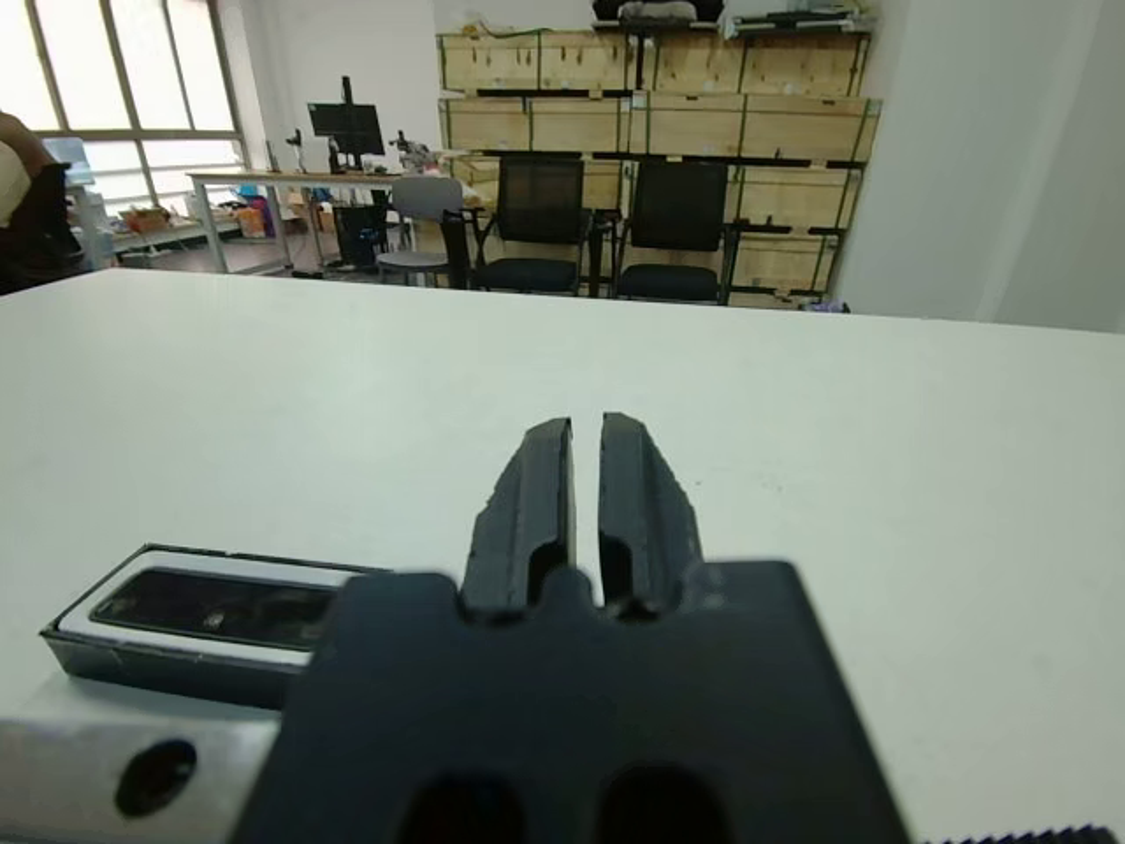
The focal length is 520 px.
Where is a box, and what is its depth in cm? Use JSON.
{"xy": [79, 635], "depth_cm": 17.0}
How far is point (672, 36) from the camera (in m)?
2.49
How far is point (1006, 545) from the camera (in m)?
0.26
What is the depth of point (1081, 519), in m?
0.28
